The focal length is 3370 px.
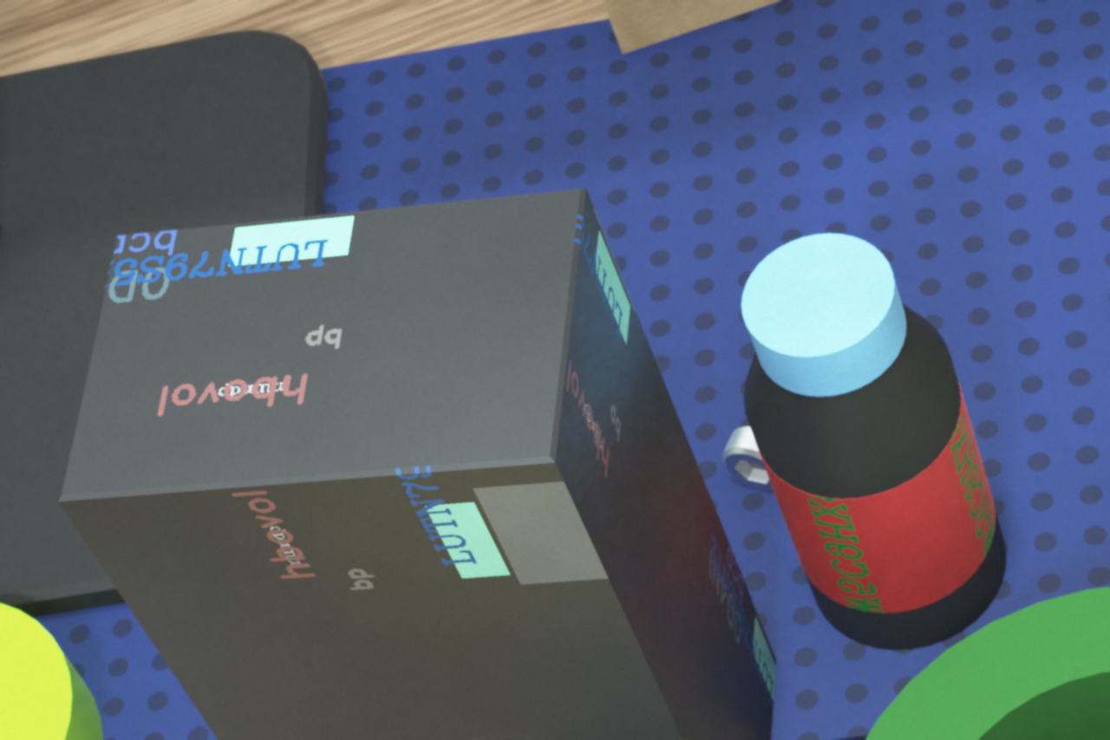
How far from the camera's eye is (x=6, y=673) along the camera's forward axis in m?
0.75

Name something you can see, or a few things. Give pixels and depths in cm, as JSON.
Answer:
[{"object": "bottle", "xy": [868, 447], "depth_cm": 66.0}]

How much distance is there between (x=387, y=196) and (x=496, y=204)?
23.4cm

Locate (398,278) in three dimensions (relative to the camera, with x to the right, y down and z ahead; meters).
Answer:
(-0.028, -0.016, 0.596)

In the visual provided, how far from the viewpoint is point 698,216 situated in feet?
2.63

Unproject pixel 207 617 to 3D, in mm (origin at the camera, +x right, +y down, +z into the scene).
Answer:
(-63, 45, 614)

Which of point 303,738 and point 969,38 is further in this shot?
point 969,38

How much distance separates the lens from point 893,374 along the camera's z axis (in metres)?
0.66

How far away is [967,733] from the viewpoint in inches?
25.39

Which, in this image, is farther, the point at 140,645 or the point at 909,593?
the point at 140,645

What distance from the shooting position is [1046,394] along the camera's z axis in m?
0.74

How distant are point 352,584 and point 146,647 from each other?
0.18m

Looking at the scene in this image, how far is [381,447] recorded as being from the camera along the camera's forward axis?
57.4 cm

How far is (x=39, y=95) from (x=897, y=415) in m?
0.30

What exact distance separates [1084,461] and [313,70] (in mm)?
234

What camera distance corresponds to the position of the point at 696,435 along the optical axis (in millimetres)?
763

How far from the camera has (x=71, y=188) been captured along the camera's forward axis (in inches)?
33.43

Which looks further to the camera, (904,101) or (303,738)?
(904,101)
